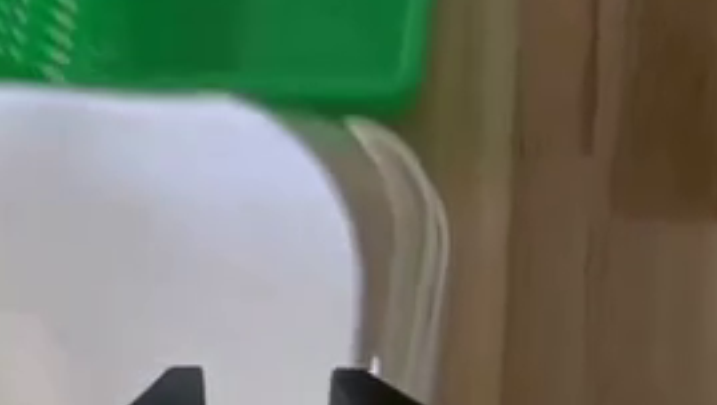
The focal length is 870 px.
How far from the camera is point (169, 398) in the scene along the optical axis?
0.09 meters

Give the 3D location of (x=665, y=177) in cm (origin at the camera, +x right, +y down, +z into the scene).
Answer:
(10.4, -0.8, 32.5)

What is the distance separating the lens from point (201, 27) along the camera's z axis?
36.5cm

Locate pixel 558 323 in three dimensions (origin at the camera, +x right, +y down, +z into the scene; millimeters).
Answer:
(69, 44, 322)

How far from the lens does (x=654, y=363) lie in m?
0.31

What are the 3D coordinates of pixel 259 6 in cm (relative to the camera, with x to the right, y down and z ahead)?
(-4.2, -8.1, 36.1)

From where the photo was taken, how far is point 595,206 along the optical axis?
328mm

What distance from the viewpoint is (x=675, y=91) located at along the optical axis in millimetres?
331

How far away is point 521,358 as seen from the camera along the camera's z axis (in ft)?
1.06

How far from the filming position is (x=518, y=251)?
330 mm

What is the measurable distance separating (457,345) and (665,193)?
89 mm

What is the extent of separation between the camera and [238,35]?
0.36 metres

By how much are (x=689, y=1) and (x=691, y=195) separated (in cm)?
7.1

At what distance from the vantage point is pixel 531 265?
0.33 m
